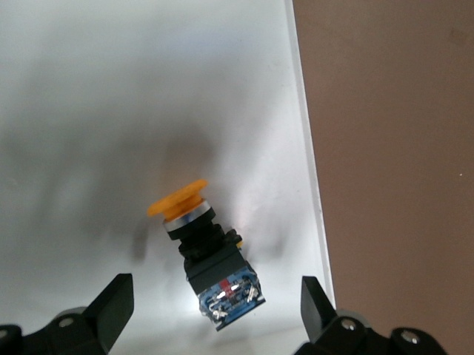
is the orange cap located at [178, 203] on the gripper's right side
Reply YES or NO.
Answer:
NO
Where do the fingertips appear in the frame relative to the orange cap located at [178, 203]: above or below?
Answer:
below
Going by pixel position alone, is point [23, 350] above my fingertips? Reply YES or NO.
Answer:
NO
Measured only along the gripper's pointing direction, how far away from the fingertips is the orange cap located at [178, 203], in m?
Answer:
0.005 m
